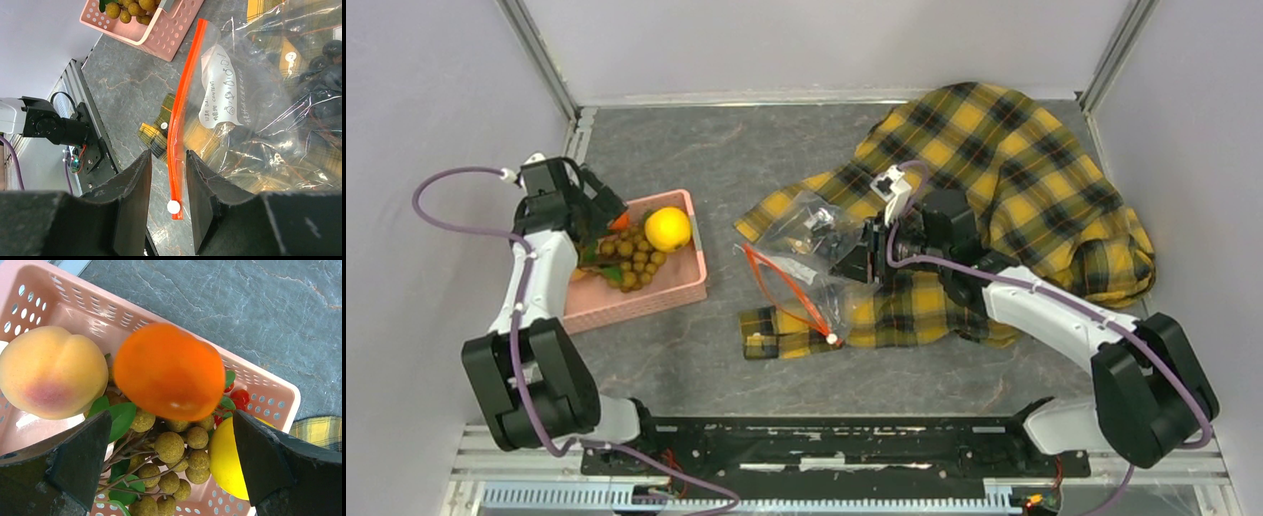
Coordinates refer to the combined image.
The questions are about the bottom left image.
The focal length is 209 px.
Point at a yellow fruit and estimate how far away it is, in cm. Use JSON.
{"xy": [229, 459], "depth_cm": 18.7}
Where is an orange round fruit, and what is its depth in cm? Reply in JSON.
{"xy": [168, 371], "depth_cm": 13.8}
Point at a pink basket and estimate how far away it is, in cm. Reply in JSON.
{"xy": [269, 386], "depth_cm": 25.1}
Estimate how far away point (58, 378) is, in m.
0.143
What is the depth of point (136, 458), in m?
0.188
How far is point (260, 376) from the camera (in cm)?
22.6
